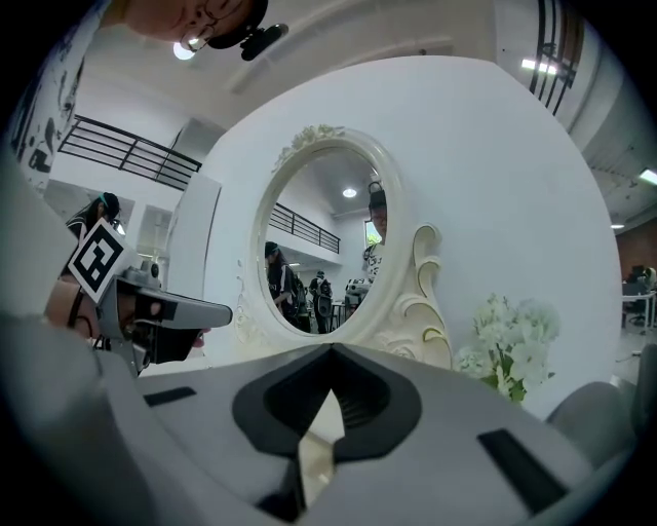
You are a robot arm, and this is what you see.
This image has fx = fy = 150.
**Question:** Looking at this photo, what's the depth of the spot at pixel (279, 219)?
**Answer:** 49.8 cm.

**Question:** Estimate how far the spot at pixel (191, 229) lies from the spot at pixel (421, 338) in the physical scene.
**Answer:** 131.4 cm.

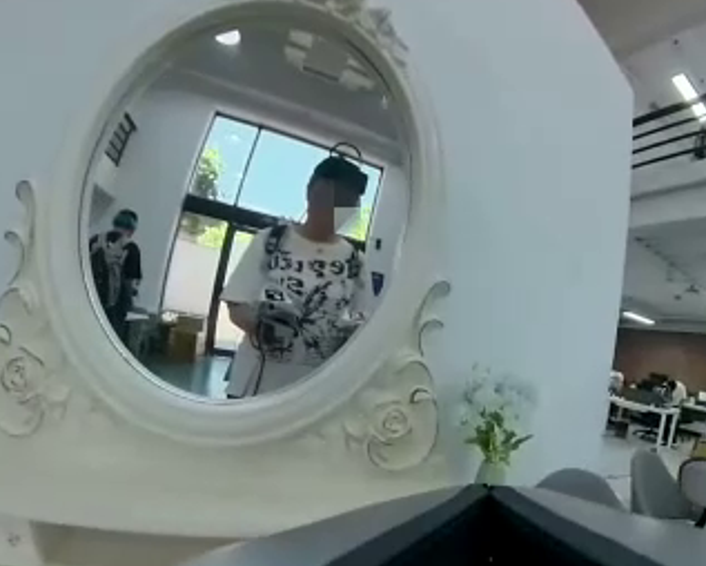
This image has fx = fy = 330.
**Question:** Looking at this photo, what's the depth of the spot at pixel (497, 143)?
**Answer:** 57.7 cm.

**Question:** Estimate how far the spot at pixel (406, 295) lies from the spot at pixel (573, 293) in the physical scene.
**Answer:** 44.4 cm.

